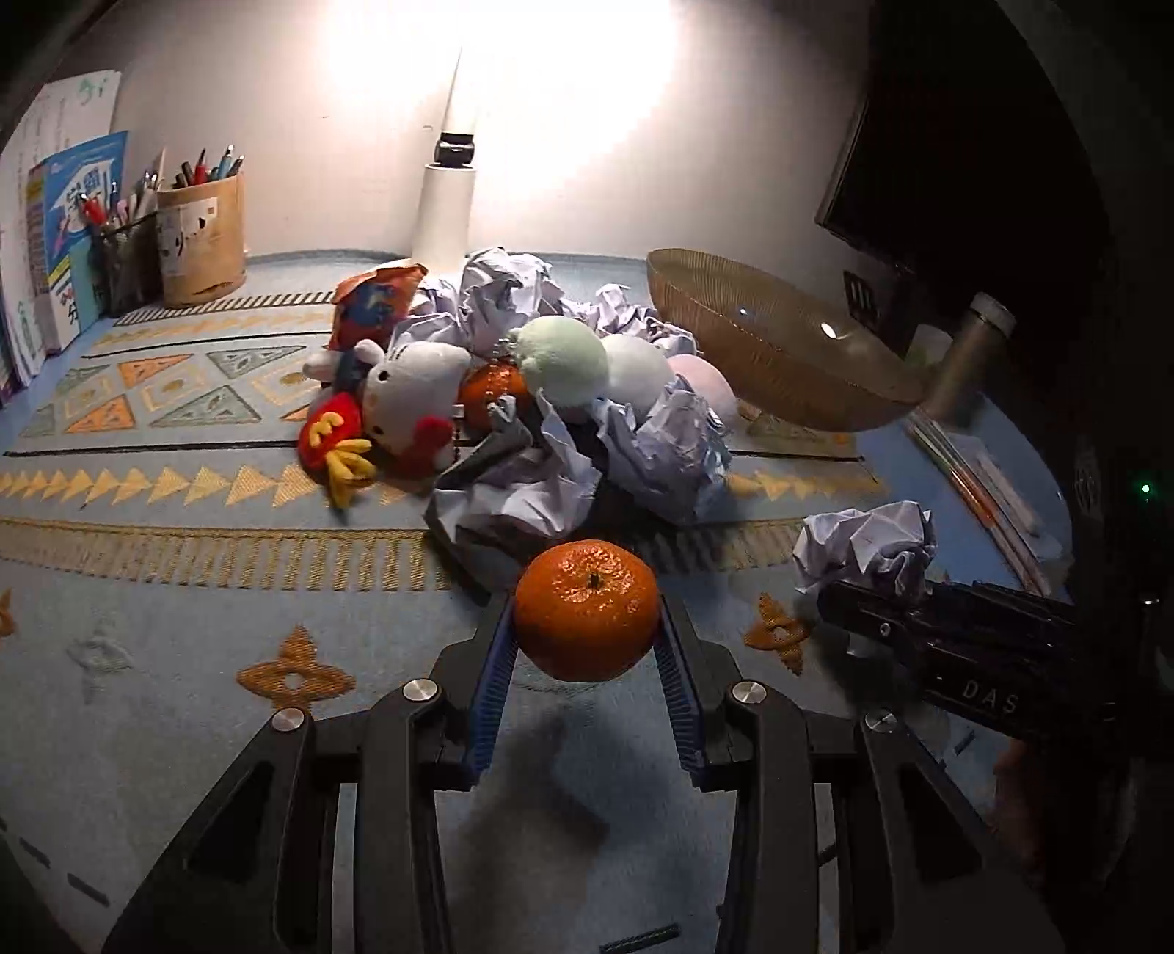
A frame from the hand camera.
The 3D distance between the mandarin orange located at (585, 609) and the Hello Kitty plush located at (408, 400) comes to 12.7 cm.
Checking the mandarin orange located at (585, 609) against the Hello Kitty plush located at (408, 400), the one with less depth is the mandarin orange.
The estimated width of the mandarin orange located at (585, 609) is 3.7 cm.
